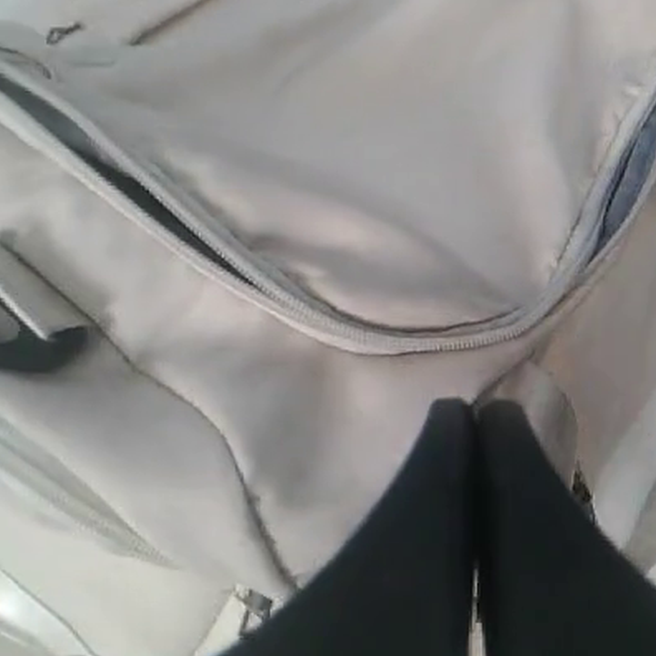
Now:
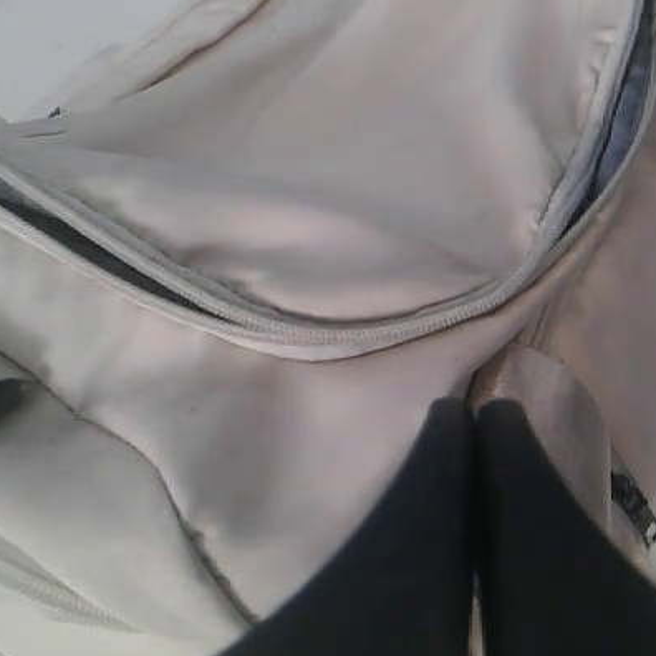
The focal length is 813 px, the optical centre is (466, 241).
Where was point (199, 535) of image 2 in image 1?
[256, 499]
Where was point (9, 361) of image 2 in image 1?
[72, 307]
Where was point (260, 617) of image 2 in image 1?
[296, 579]
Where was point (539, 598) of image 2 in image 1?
on the gripper
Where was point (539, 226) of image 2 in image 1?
[557, 264]
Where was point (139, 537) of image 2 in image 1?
[205, 494]
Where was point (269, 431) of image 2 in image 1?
[318, 414]
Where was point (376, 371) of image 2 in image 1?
[415, 374]
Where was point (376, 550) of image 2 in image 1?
on the gripper
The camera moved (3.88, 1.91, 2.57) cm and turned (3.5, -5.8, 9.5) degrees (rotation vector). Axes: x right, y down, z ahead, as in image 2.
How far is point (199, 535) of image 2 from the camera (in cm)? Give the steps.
Same point in image 1: (256, 499)
Lens distortion: small
Without the rotation = (256, 499) rotated by (-3.5, 5.8, -9.5) degrees = (387, 574)
Shift in x = 387 - 199 = 188 px
Pixels from centre = 387 - 466 = -79 px
Depth = (focal length * move right - pixels from centre * move ahead) / shift = (813 * 3.88 - (-79) * 2.57) / 188 = (3154.44 - (-203.03)) / 188 = 3357.47 / 188 = 17.9 cm
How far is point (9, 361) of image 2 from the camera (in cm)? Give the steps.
Same point in image 1: (72, 307)
Lens distortion: small
Without the rotation = (72, 307) rotated by (-3.5, 5.8, -9.5) degrees = (185, 409)
Shift in x = 185 - 9 = 176 px
Pixels from centre = 185 - 466 = -281 px
Depth = (focal length * move right - pixels from centre * move ahead) / shift = (813 * 3.88 - (-281) * 2.57) / 176 = (3154.44 - (-722.17)) / 176 = 3876.61 / 176 = 22.0 cm
